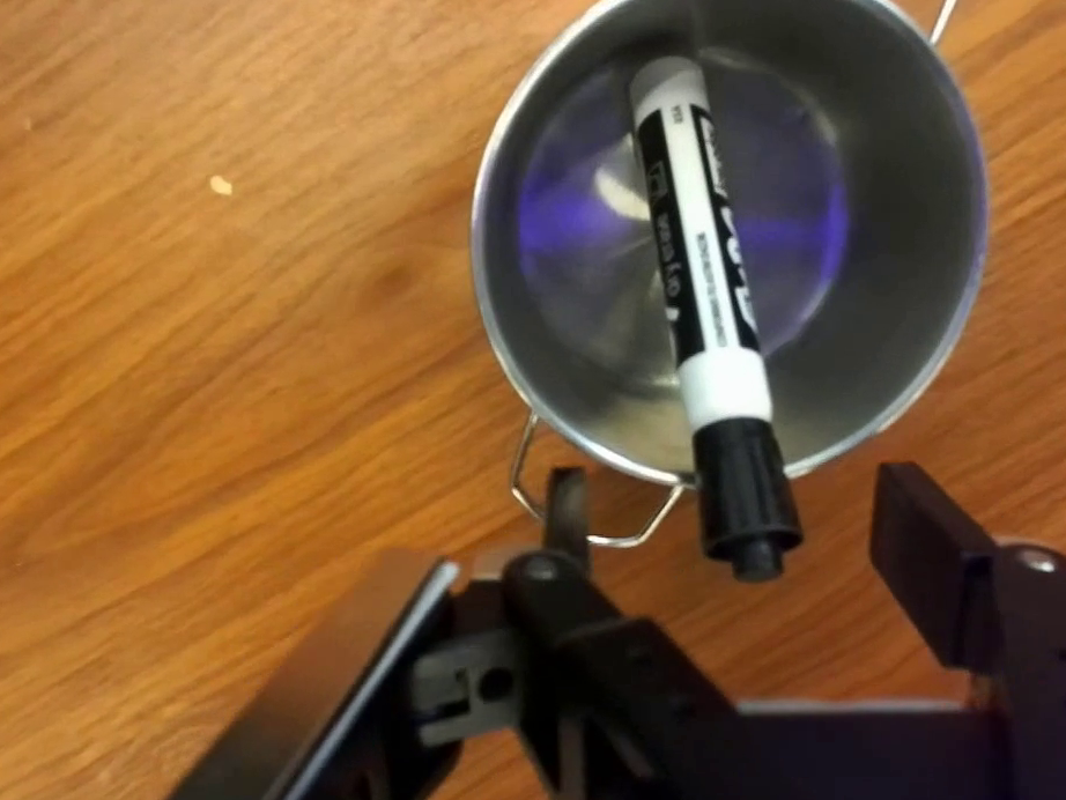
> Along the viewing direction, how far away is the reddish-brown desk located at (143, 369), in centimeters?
Close to 23 cm.
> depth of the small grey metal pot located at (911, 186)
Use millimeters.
Around 176 mm.
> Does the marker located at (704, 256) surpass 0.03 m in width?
no
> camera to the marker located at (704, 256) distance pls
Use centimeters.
17 cm, roughly.
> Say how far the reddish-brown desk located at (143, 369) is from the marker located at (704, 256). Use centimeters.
It comes to 16 cm.
